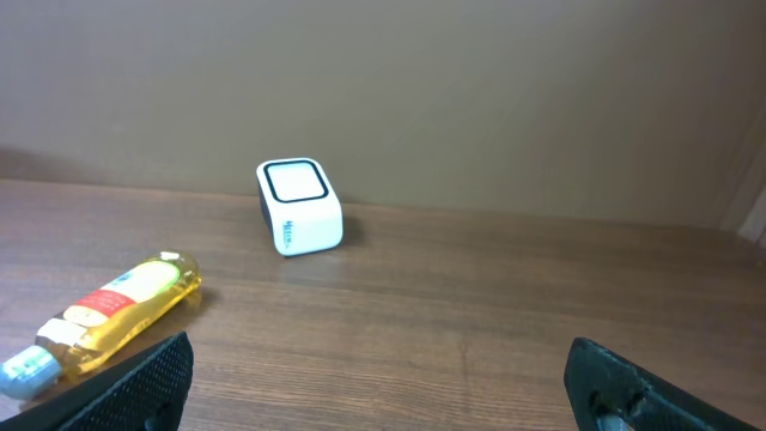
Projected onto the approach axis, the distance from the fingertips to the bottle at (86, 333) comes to 0.160 m.
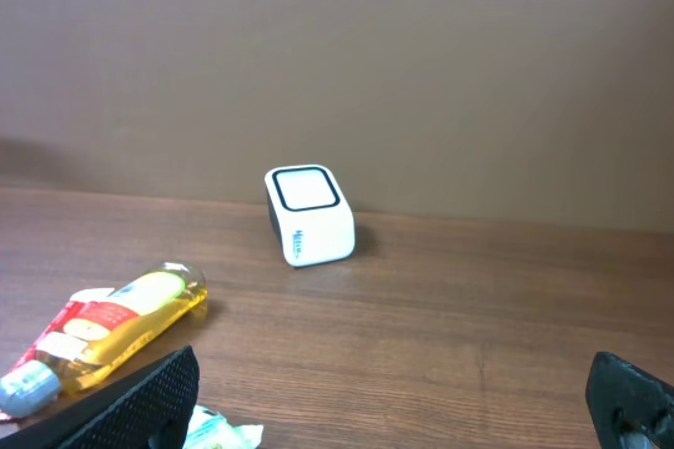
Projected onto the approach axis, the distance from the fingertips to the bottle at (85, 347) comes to 0.159 m.
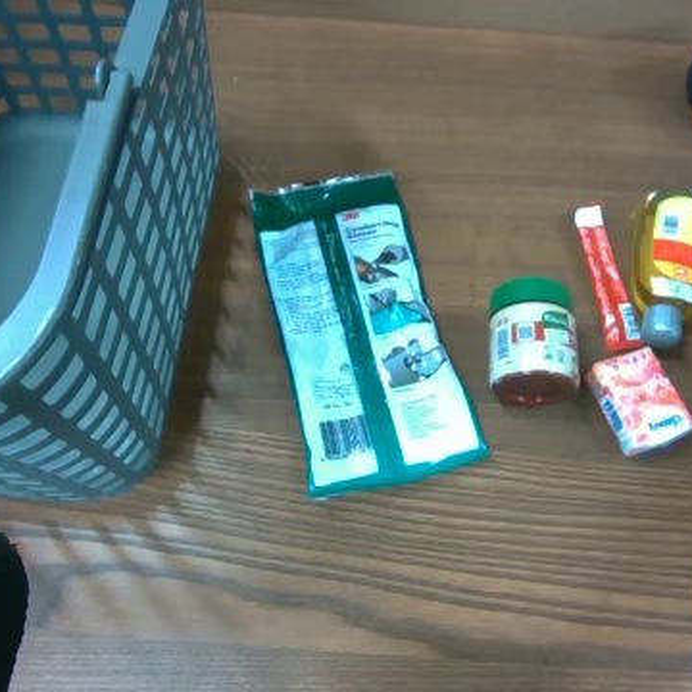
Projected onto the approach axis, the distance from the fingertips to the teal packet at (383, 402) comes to 0.348 m.
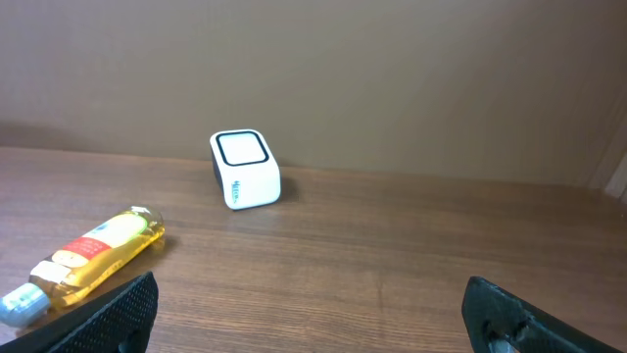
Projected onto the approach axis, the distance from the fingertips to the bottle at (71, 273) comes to 0.160 m.
